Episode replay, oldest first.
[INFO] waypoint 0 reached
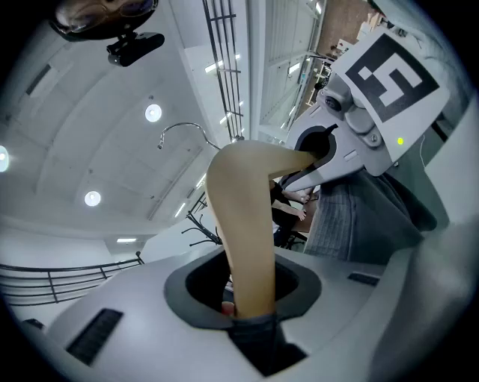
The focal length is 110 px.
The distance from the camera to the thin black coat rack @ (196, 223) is 37.9 in.
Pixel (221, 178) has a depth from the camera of 3.6 in.
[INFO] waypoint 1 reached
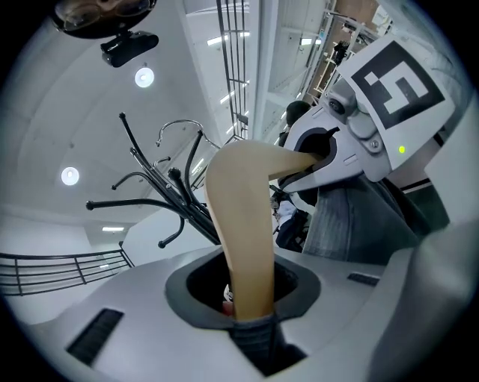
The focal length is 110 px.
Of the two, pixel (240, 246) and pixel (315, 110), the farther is pixel (315, 110).
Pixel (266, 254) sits 3.1 in from the camera.
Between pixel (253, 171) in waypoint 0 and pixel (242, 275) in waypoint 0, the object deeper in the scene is pixel (253, 171) in waypoint 0.
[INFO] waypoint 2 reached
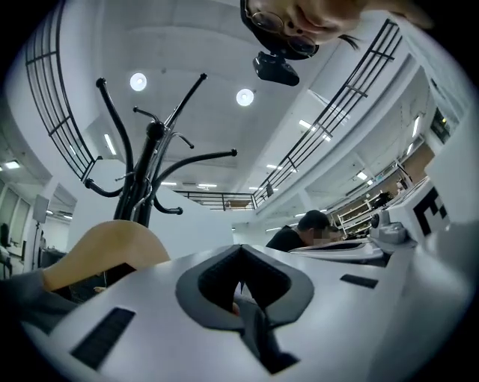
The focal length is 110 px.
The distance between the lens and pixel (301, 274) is 2.1 in.
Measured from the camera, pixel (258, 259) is 2.9 in away.
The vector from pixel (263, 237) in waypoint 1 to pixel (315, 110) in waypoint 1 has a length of 6.2 in.
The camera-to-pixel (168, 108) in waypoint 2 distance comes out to 115.4 in.
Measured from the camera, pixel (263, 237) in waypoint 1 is 3.1 in away.
